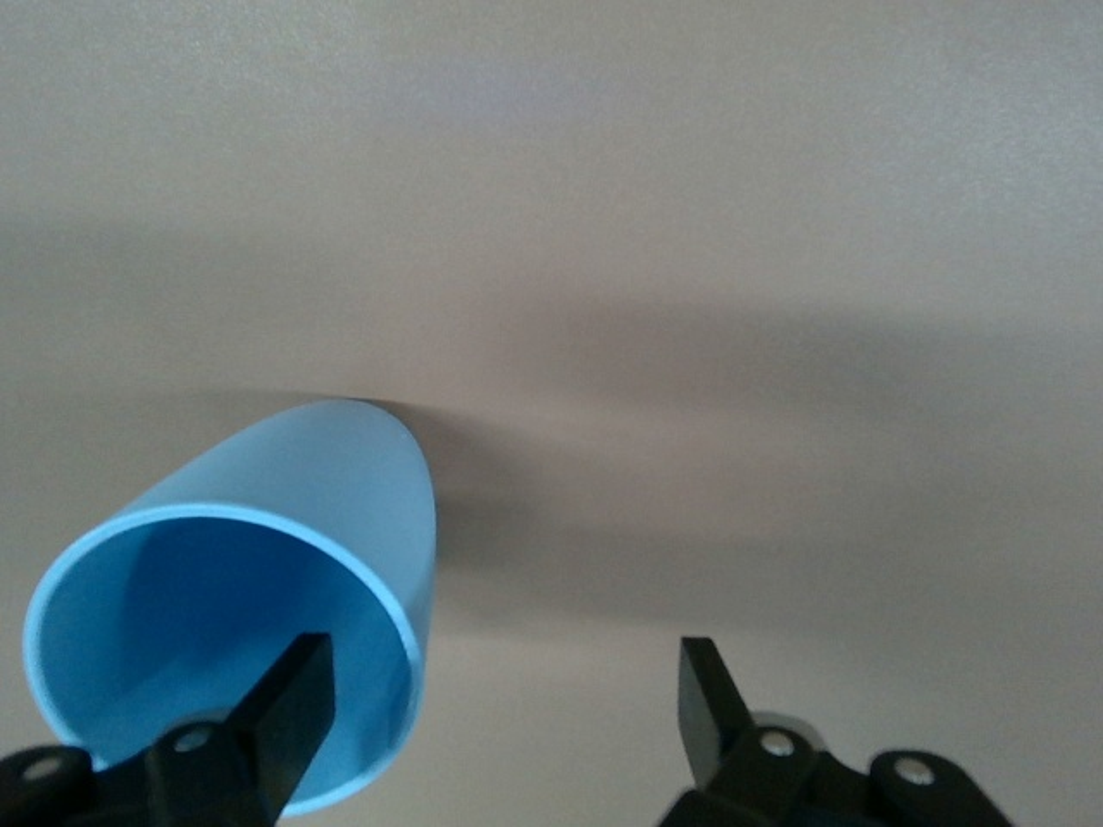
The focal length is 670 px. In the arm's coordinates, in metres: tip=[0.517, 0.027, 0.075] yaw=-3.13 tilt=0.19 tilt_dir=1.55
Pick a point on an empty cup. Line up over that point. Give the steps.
Empty cup: at (257, 567)
Spot straight below the gripper: (524, 517)
Gap right in the picture: about -0.080 m
Gap up in the picture: about 0.003 m
Picture right, in the arm's axes = (cos(yaw), sin(yaw)) = (cos(-3.13), sin(-3.13)) = (-1.000, -0.012)
Picture up, in the arm's axes = (-sin(yaw), cos(yaw)) = (0.012, -1.000)
Move = gap right * picture right + gap up * picture up = -0.080 * (-1.000, -0.012) + 0.003 * (0.012, -1.000) = (0.080, -0.002) m
Goal = tip + move = (0.517, 0.027) + (0.080, -0.002) = (0.597, 0.025) m
Length of the move = sqrt(0.080^2 + (-0.002)^2) = 0.080 m
Lined up to begin with (within 0.02 m)? 0.080 >= 0.02, so no
